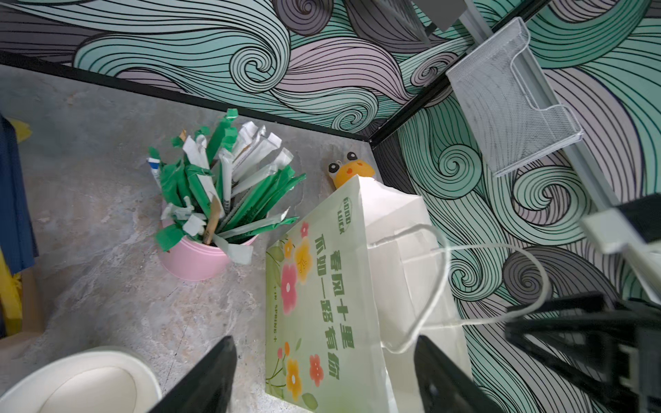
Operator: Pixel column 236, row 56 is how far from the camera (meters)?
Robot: 0.447 m
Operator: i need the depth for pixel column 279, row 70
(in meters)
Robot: 0.503 m
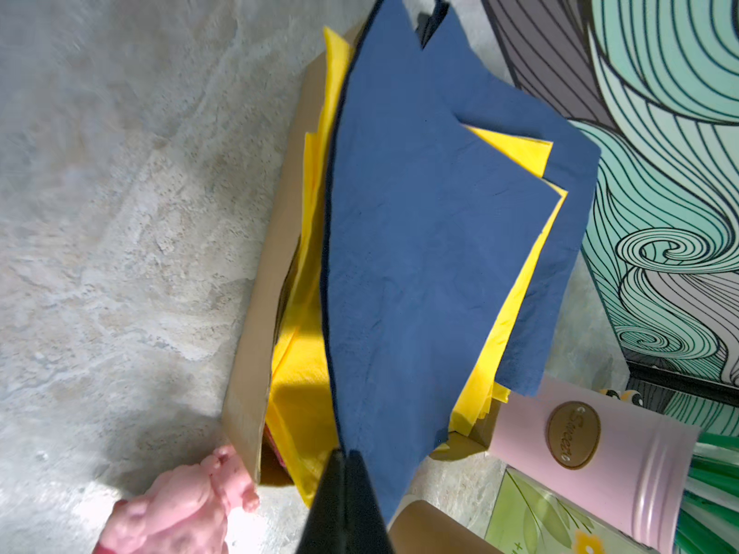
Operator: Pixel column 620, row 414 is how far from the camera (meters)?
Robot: 0.297 m
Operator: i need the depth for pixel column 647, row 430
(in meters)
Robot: 0.277 m
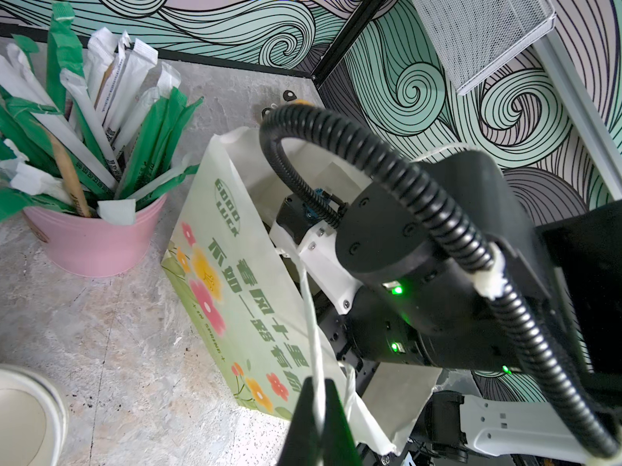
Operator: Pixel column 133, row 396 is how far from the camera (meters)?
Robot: 0.291 m
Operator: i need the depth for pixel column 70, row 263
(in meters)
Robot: 0.272 m
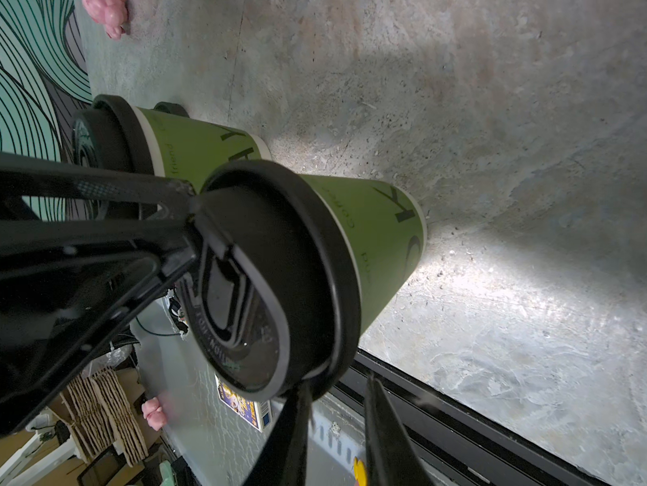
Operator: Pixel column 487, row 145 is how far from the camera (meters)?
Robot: 0.137 m
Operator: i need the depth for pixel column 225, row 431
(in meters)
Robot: 0.444 m
